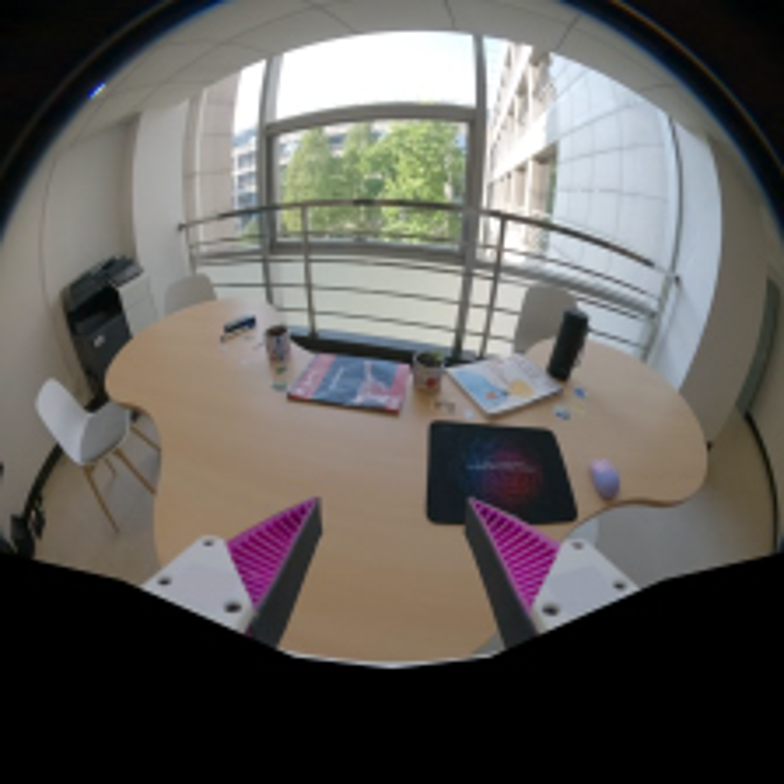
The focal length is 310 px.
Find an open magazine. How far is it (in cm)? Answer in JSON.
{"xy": [344, 383], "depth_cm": 77.6}
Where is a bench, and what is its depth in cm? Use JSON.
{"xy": [246, 439], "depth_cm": 61.1}
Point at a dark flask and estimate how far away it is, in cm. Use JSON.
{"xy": [568, 341], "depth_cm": 75.5}
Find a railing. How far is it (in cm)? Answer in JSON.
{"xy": [386, 239], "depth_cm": 186.8}
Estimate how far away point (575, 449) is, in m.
0.608
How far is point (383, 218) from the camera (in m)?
1.773
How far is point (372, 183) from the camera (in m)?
1.658
